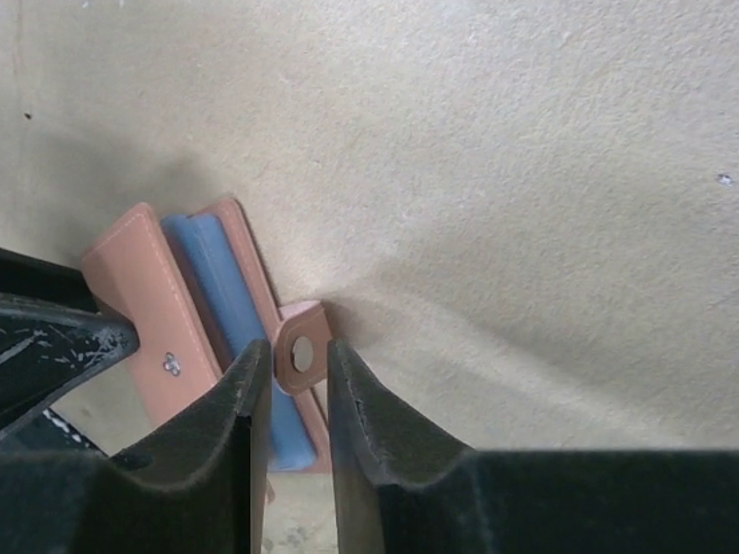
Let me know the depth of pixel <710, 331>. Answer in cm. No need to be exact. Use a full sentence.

Along the camera's viewing axis, pixel <710, 331> is 14 cm out.

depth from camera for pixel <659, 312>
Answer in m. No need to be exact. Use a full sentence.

Measured from the camera, pixel <659, 312> is 0.14 m away.

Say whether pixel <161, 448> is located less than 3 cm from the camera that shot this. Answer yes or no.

no

